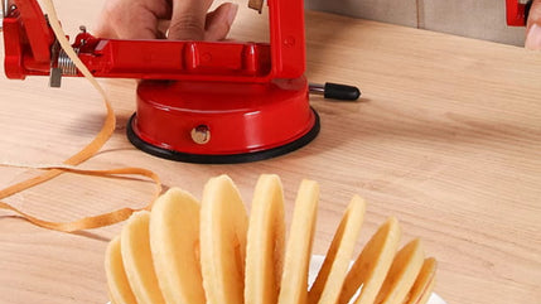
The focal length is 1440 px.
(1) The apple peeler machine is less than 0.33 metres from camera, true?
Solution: no
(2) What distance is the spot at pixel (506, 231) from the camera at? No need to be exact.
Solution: 0.67 metres
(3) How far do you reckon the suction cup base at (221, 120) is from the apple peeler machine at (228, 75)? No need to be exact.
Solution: 0.04 metres
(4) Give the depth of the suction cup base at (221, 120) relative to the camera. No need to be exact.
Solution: 0.75 metres
